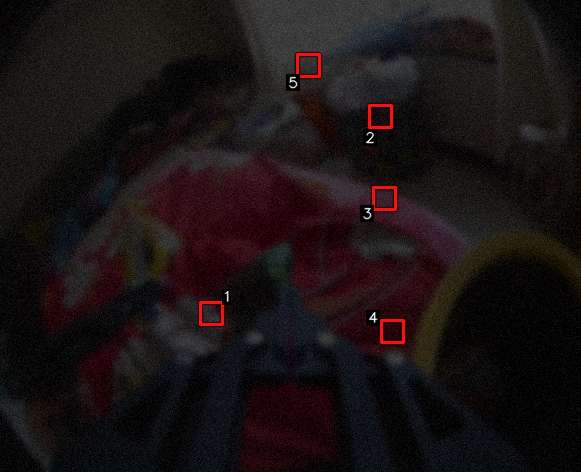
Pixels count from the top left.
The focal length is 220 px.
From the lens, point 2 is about 0.832 m away.
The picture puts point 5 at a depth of 1.236 m.
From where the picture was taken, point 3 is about 0.274 m away.
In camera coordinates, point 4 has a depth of 0.161 m.
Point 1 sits 0.217 m from the camera.
